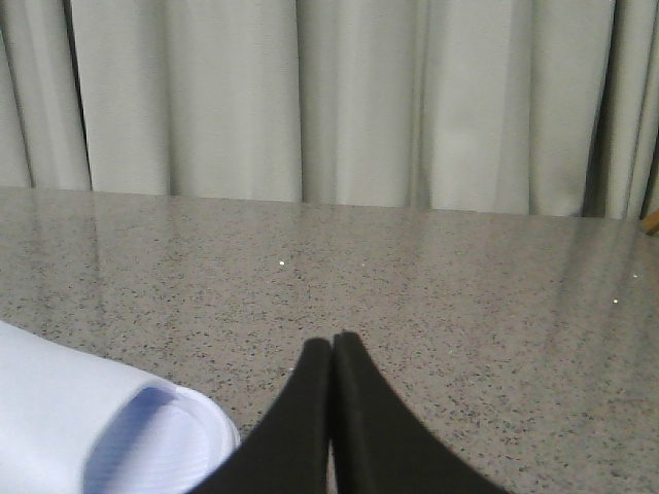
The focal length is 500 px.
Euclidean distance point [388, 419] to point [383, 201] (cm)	57.1
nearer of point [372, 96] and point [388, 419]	point [388, 419]
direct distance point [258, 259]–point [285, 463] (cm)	39.0
